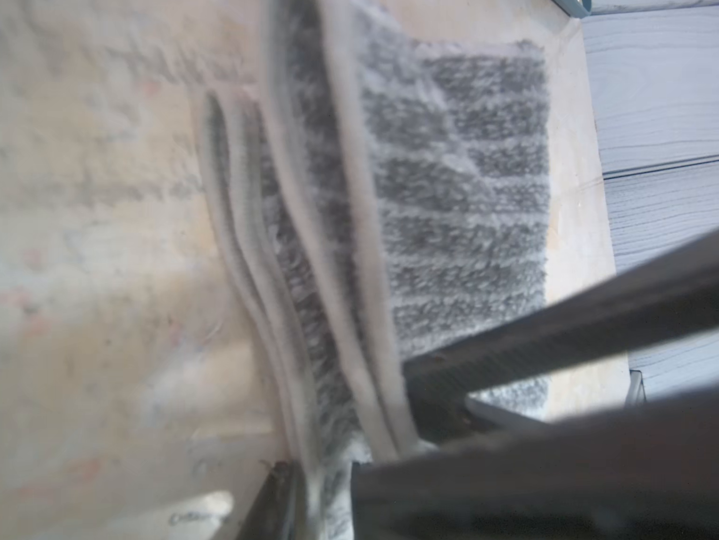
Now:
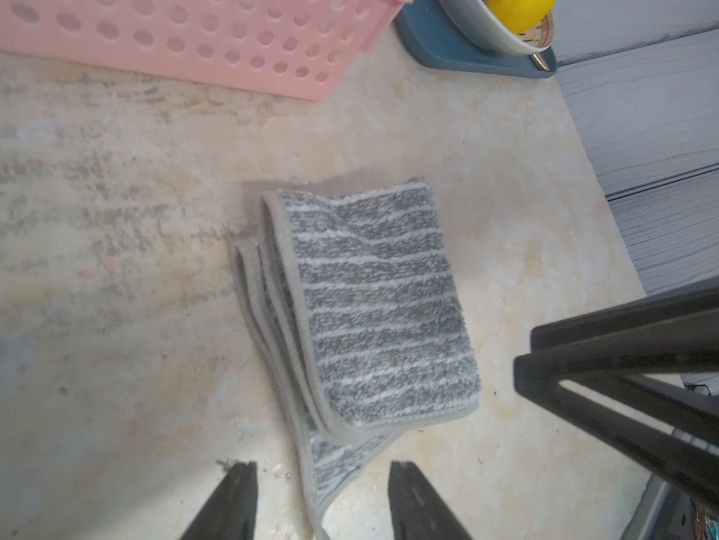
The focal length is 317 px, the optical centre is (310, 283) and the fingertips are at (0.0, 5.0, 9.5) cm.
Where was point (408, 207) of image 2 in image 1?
[521, 90]
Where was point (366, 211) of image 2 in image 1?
[452, 81]
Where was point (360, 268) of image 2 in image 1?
[456, 181]
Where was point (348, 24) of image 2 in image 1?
out of view
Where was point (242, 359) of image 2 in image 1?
[208, 324]
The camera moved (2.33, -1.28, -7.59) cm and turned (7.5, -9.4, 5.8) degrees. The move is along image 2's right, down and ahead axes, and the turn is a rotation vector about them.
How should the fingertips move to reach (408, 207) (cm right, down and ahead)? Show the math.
Same point in image 1: (521, 90)
Lens distortion: small
With the camera's turn undone = (521, 90) rotated by (-7.5, 9.4, -5.8) degrees = (564, 100)
Shift in x = 564 - 408 = 156 px
Pixels from centre = 564 - 310 = 254 px
Depth = (focal length * move right - pixels from centre * move ahead) / shift = (317 * 2.33 - 254 * (-7.59)) / 156 = (738.61 - (-1927.86)) / 156 = 2666.47 / 156 = 17.1 cm
Right of the camera: about 5.3 cm
Down from the camera: about -3.8 cm
Offset = (right, down, depth) - fingertips = (5.3, -3.8, 17.1) - (0.0, 5.0, 9.5) = (5.3, -8.8, 7.6) cm
Between the fingers? no
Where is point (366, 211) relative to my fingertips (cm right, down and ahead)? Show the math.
Same point in image 1: (452, 81)
Lens distortion: small
With the camera's turn undone = (452, 81) rotated by (-7.5, 9.4, -5.8) degrees = (486, 106)
Shift in x = 486 - 366 = 120 px
Pixels from centre = 486 - 310 = 176 px
Depth = (focal length * move right - pixels from centre * move ahead) / shift = (317 * 2.33 - 176 * (-7.59)) / 120 = (738.61 - (-1335.84)) / 120 = 2074.45 / 120 = 17.3 cm
Right of the camera: about 3.1 cm
Down from the camera: about -3.7 cm
Offset = (right, down, depth) - fingertips = (3.1, -3.7, 17.3) - (0.0, 5.0, 9.5) = (3.1, -8.7, 7.8) cm
Between the fingers? no
